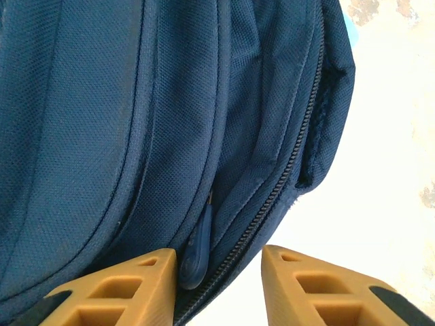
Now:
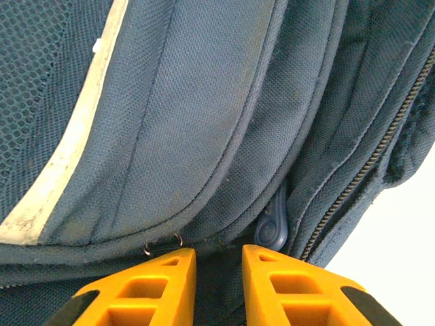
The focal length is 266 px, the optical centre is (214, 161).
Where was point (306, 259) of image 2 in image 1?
[227, 270]
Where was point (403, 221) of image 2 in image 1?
[348, 217]
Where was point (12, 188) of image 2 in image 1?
out of view
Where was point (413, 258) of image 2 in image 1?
[363, 248]
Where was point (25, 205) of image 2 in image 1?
out of view
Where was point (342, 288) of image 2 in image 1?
on the gripper
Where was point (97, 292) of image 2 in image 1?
on the gripper
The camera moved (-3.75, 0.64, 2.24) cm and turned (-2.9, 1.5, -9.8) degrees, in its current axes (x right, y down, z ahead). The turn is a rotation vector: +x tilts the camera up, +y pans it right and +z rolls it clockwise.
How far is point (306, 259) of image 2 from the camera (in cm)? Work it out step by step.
Match in image 1: (227, 270)
Lens distortion: small
With the camera's turn undone = (227, 270) rotated by (2.9, -1.5, 9.8) degrees = (203, 255)
Parallax in x = 203 - 306 = -103 px
Pixels from centre = 203 - 214 = -11 px
Depth = (focal length * move right - pixels from centre * move ahead) / parallax = (266 * (-3.75) - (-11) * 2.24) / (-103) = (-997.5 - (-24.64)) / (-103) = -972.86 / (-103) = 9.4 cm
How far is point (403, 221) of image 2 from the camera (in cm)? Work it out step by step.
Match in image 1: (348, 217)
Lens distortion: small
With the camera's turn undone = (348, 217) rotated by (2.9, -1.5, 9.8) degrees = (328, 223)
Parallax in x = 328 - 403 = -75 px
Pixels from centre = 328 - 214 = 114 px
Depth = (focal length * move right - pixels from centre * move ahead) / parallax = (266 * (-3.75) - 114 * 2.24) / (-75) = (-997.5 - 255.36) / (-75) = -1252.86 / (-75) = 16.7 cm
